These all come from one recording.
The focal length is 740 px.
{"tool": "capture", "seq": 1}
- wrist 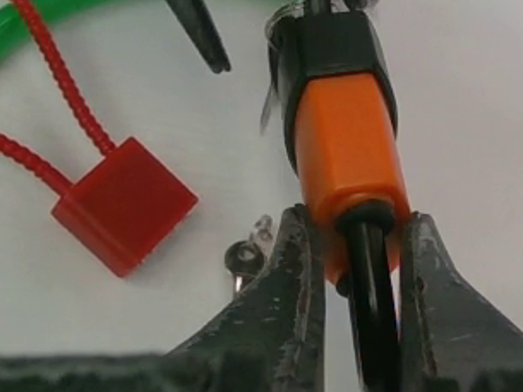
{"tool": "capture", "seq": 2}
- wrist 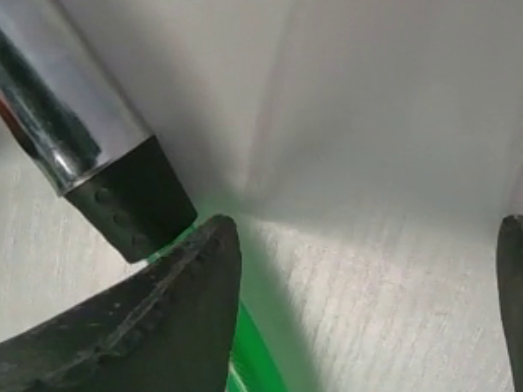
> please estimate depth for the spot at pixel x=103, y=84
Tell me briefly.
The camera is 147 millimetres from the spot at pixel x=103, y=84.
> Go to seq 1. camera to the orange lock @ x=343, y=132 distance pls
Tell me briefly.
I'd say 133 millimetres.
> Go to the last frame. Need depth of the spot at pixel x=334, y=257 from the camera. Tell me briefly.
Approximately 159 millimetres.
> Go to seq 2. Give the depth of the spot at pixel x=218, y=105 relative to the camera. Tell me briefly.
The spot at pixel x=218, y=105 sits about 154 millimetres away.
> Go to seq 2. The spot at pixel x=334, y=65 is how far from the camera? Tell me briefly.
Roughly 144 millimetres from the viewpoint.
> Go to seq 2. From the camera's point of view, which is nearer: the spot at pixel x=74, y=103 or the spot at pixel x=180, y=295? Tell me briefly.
That's the spot at pixel x=180, y=295.
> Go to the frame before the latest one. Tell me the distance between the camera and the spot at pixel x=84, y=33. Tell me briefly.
Roughly 280 millimetres from the viewpoint.
